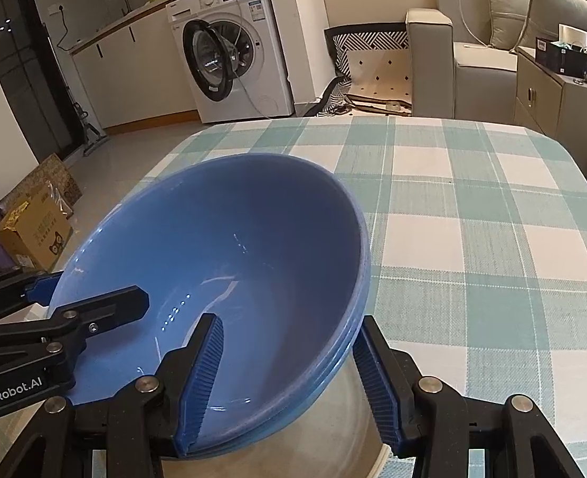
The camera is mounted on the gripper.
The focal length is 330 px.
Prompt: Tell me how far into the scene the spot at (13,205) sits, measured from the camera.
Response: Maybe 1.10 m.

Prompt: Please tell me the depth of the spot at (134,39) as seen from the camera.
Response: 1.65 m or so.

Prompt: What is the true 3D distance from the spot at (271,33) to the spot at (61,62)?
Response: 1.80 m or so.

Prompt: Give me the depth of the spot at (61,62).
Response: About 1.77 m from the camera.

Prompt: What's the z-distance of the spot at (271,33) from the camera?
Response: 1.37 m from the camera.

